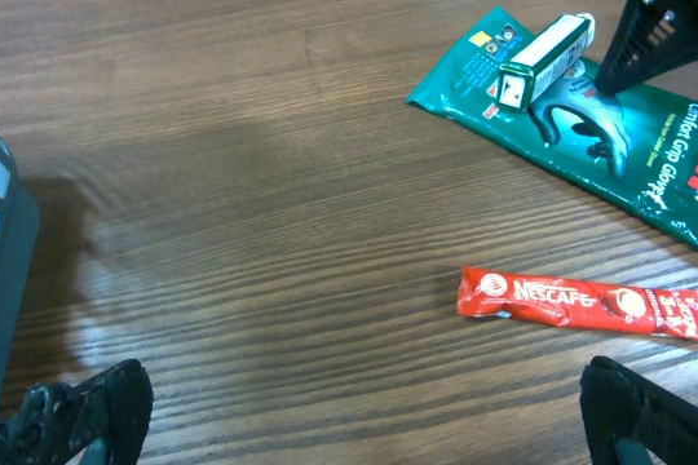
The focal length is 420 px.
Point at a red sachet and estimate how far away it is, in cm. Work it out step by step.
Location: (543, 299)
Edge pixels: (589, 327), (594, 283)
Span in the image = sqrt((594 - 589)^2 + (327 - 283)^2) = 44 px
True span ≈ 2.6 cm
Distance from the camera = focal length * true span / span in the image = 420 * 2.6 / 44 = 24.8 cm
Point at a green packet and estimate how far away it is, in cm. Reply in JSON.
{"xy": [672, 156], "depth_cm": 29.6}
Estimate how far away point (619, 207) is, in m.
0.289
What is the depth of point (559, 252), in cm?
27.1
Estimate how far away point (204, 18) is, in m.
0.379
